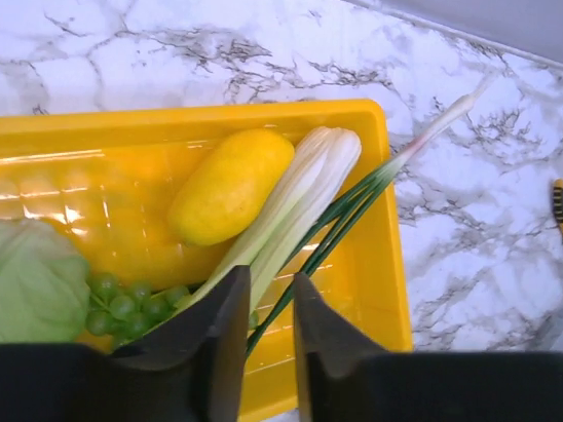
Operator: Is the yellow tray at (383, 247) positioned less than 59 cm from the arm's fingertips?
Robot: yes
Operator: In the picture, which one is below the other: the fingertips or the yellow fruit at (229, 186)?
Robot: the fingertips
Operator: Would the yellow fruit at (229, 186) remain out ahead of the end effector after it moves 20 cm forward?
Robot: no
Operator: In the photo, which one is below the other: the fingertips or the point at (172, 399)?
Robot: the point at (172, 399)
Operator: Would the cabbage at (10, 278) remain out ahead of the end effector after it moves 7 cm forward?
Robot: no
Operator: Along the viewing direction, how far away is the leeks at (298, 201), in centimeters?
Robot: 33.4
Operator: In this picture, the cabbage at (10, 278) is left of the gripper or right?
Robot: left
